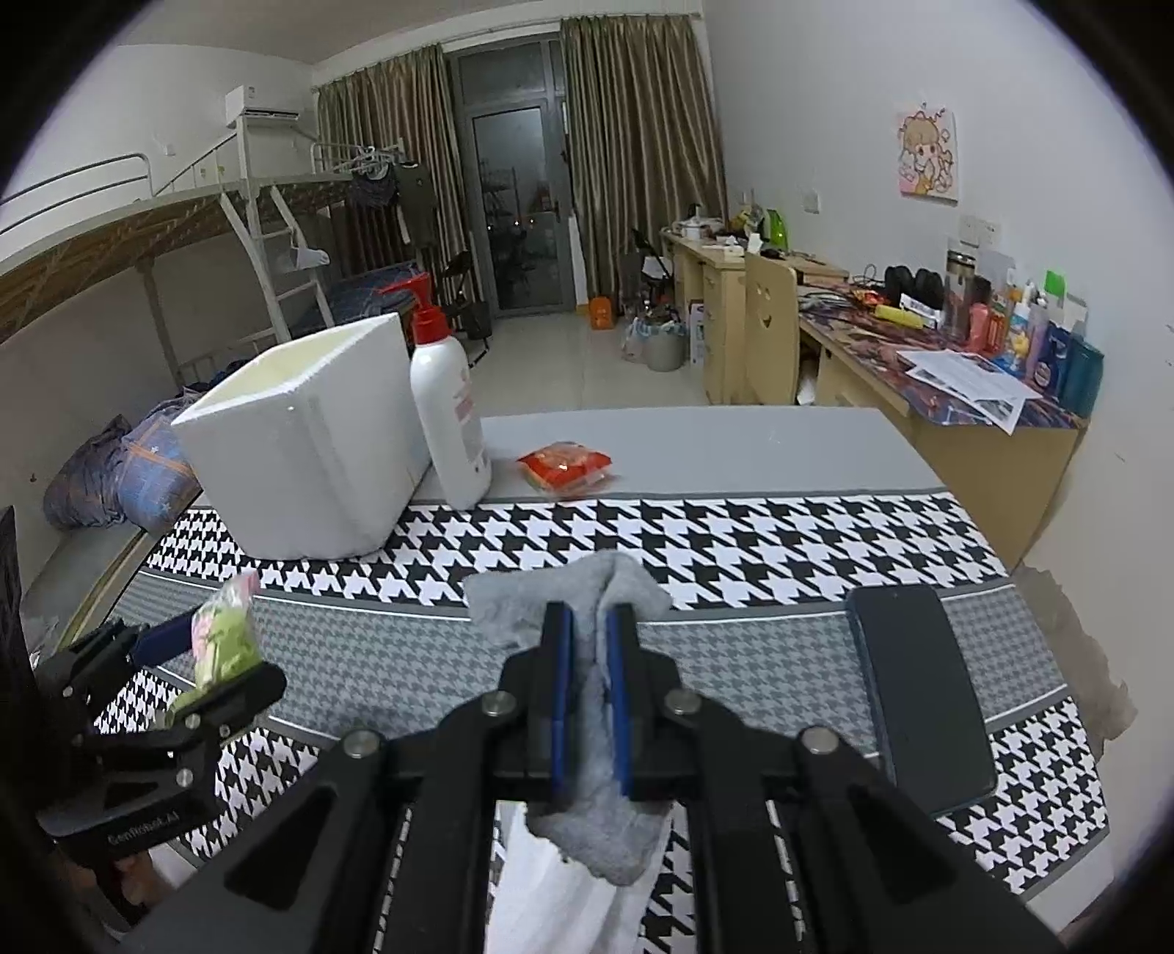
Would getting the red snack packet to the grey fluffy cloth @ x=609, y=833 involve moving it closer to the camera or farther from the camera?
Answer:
closer
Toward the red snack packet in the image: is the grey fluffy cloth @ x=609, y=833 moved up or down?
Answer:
up
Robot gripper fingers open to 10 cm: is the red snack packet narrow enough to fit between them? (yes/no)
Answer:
yes
